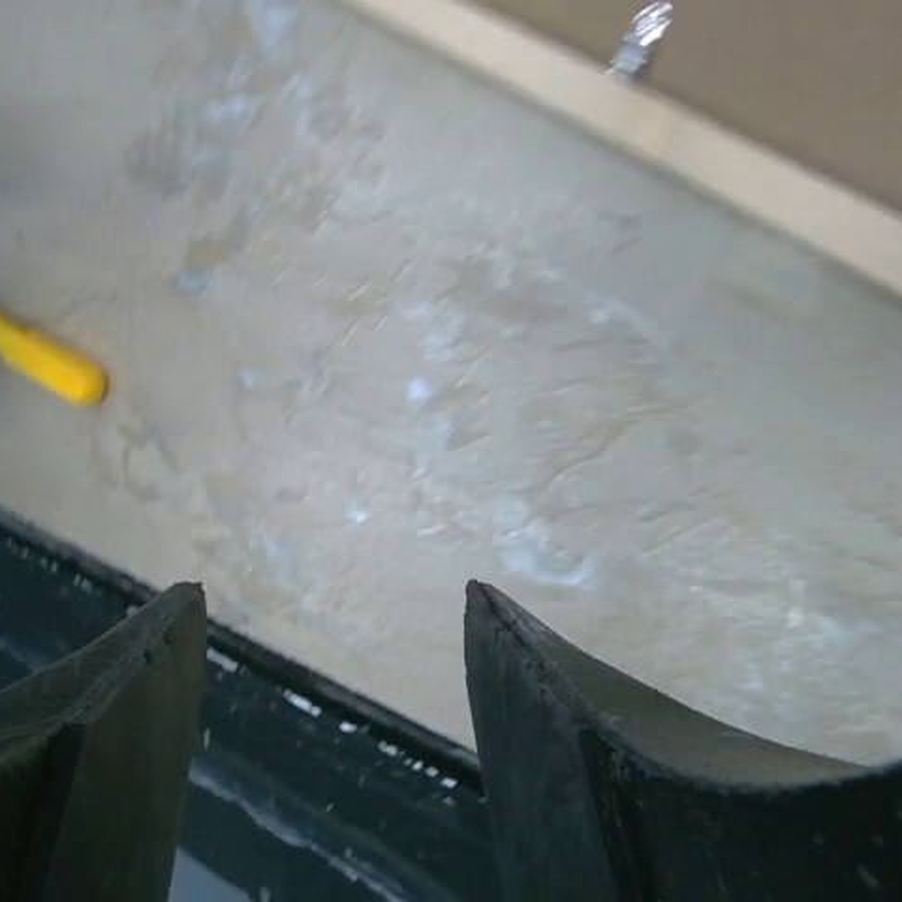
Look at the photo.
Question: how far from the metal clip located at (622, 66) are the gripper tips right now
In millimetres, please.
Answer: 173

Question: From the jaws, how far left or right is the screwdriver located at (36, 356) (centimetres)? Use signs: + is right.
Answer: -13.8

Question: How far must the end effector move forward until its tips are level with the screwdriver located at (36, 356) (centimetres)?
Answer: 20.9

